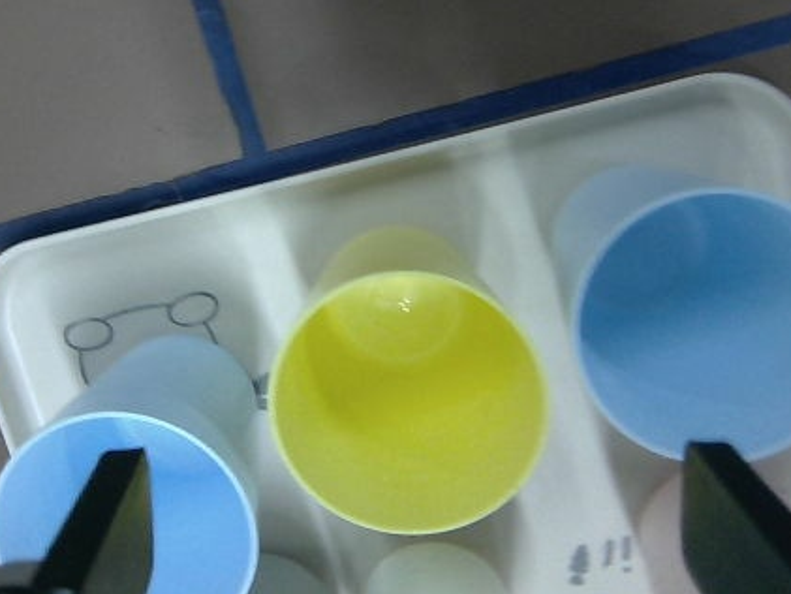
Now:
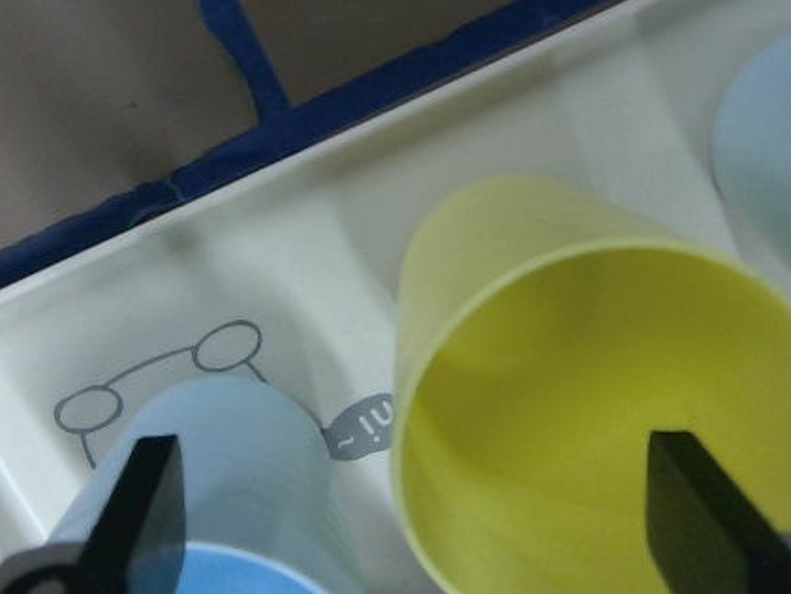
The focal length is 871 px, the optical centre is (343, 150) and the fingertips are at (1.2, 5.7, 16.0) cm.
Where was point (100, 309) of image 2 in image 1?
[110, 265]
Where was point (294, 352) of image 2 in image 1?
[238, 322]
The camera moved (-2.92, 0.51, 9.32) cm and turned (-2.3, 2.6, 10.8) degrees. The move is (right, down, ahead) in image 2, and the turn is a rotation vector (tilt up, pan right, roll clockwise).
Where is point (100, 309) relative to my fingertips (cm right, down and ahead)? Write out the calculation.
Match in image 1: (110, 265)
Lens distortion: small
Corrected for the turn = (110, 265) rotated by (2.3, -2.6, -10.8) degrees = (91, 277)
Parallax in y = 277 - 309 = -32 px
Pixels from centre = 277 - 150 = 127 px
Depth = (focal length · move down - pixels from centre · move ahead) / parallax = (871 · 0.51 - 127 · 9.32) / (-32) = (444.21 - 1183.64) / (-32) = -739.43 / (-32) = 23.1 cm
Right of the camera = (x - centre x) · depth / focal length = (100 - 343) · 23.1 / 871 = -6.4 cm
Down from the camera = (y - centre y) · depth / focal length = (309 - 150) · 23.1 / 871 = 4.2 cm
From the fingertips = (right, down, depth) - fingertips = (-6.4, 4.2, 23.1) - (1.2, 5.7, 16.0) = (-7.6, -1.5, 7.1) cm
Between the fingers? no
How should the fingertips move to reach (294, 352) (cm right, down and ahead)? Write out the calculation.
Match in image 1: (238, 322)
Lens distortion: small
Corrected for the turn = (238, 322) rotated by (2.3, -2.6, -10.8) degrees = (230, 307)
Parallax in x = 230 - 294 = -64 px
Pixels from centre = 230 - 343 = -113 px
Depth = (focal length · move right - pixels from centre · move ahead) / parallax = (871 · (-2.92) - (-113) · 9.32) / (-64) = (-2543.32 - (-1053.16)) / (-64) = -1490.16 / (-64) = 23.3 cm
Right of the camera = (x - centre x) · depth / focal length = (294 - 343) · 23.3 / 871 = -1.3 cm
Down from the camera = (y - centre y) · depth / focal length = (352 - 150) · 23.3 / 871 = 5.4 cm
From the fingertips = (right, down, depth) - fingertips = (-1.3, 5.4, 23.3) - (1.2, 5.7, 16.0) = (-2.5, -0.3, 7.3) cm
Between the fingers? no
